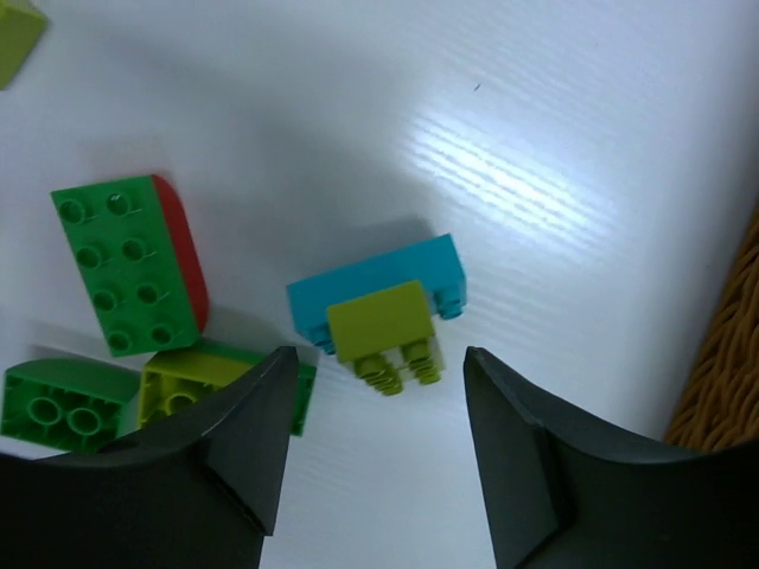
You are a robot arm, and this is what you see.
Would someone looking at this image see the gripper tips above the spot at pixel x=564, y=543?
yes

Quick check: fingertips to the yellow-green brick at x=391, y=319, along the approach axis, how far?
7 mm

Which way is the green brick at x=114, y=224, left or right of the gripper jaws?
left

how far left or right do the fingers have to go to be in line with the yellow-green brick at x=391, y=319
right 4 mm

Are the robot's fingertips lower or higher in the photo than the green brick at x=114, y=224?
lower

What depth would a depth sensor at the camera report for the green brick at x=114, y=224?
160 mm

